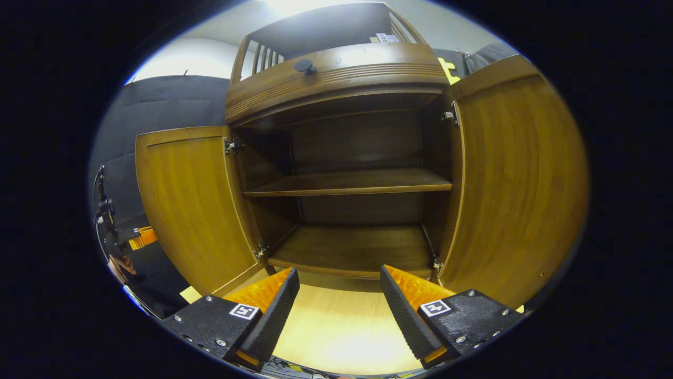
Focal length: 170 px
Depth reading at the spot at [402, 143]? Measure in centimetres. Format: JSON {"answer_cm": 57.1}
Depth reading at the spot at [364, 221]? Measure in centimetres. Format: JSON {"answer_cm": 71.4}
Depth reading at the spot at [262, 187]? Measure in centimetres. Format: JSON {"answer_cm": 48.4}
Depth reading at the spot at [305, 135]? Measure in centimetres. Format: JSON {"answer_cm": 65.9}
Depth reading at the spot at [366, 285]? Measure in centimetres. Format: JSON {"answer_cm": 46.3}
